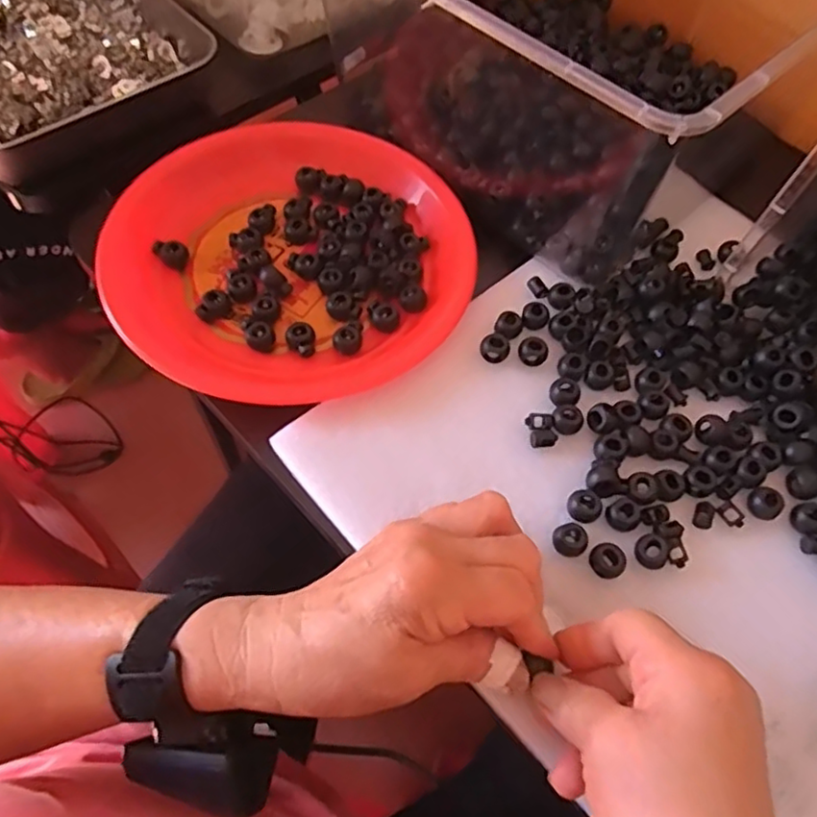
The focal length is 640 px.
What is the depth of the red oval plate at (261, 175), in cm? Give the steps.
Opposite edges: (94, 263), (477, 263)
Actual size ≈ 25.1 cm
Size in pixels = 477 - 94 = 383 px
Distance = focal length × actual size / size in pixels = 640 × 25.1 / 383 = 41.9 cm
